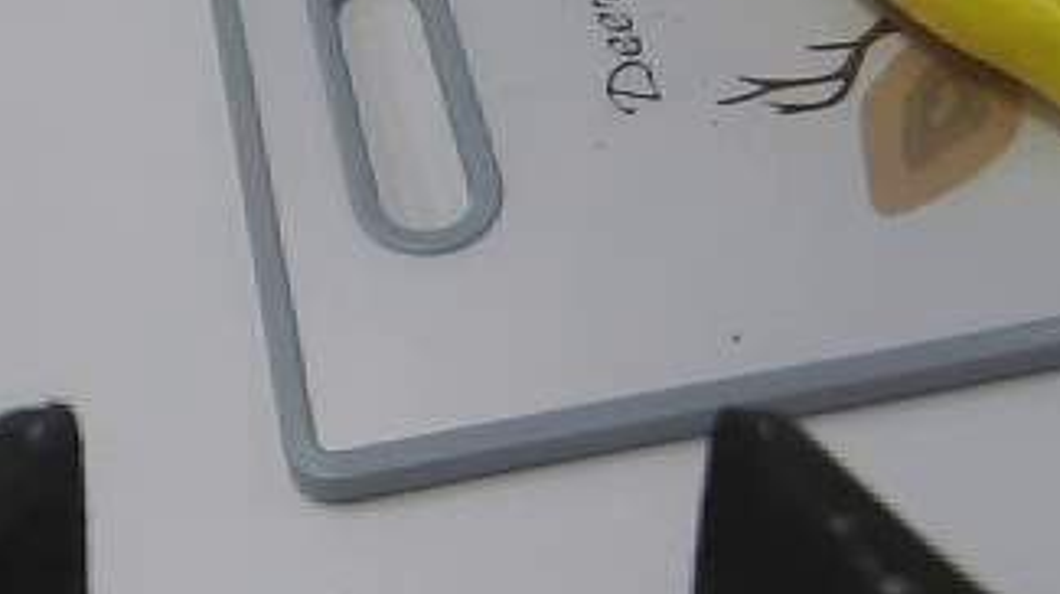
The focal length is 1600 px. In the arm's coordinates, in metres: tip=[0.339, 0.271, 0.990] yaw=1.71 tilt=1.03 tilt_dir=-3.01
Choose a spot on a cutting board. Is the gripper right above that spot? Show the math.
Cutting board: at (712, 187)
Going straight down, the gripper lands: below the image
Offset right in the image ≈ 0.090 m
Offset up in the image ≈ 0.197 m
Image right, in the arm's axes = (cos(yaw), sin(yaw)) = (cos(1.71), sin(1.71)) = (-0.139, 0.990)
Image up, in the arm's axes = (-sin(yaw), cos(yaw)) = (-0.990, -0.139)
Move = offset right × image right + offset up × image up = 0.090 × (-0.139, 0.990) + 0.197 × (-0.990, -0.139) = (-0.208, 0.062) m
Goal = tip + move = (0.339, 0.271) + (-0.208, 0.062) = (0.131, 0.333) m
Length of the move = √((-0.208)² + 0.062²) = 0.217 m
Lined up (within 0.02 m)? 0.217 ≥ 0.02, so no
